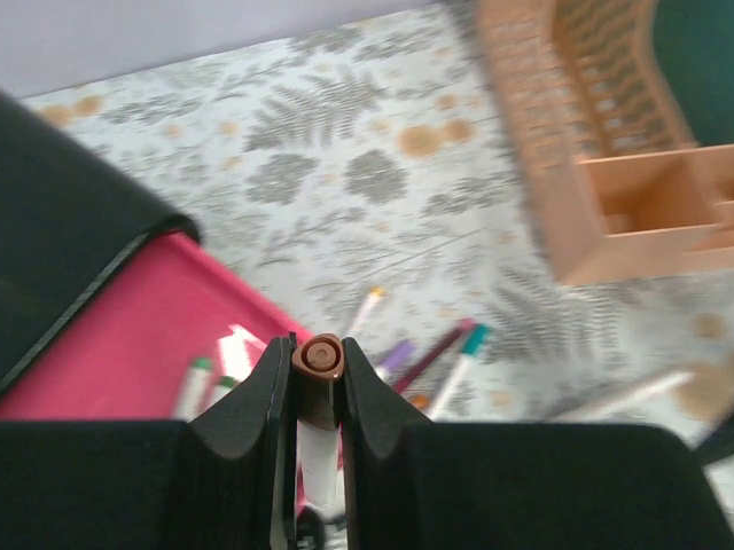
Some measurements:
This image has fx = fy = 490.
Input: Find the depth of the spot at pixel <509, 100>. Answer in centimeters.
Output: ~48.7 centimeters
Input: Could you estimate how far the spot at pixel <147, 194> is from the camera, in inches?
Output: ~10.3 inches
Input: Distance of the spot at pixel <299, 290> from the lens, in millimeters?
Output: ~424 millimeters
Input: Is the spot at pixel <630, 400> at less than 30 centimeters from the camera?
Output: no
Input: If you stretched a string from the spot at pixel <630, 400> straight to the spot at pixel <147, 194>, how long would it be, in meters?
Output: ~0.374 meters
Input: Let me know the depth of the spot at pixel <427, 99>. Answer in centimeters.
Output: ~51.1 centimeters
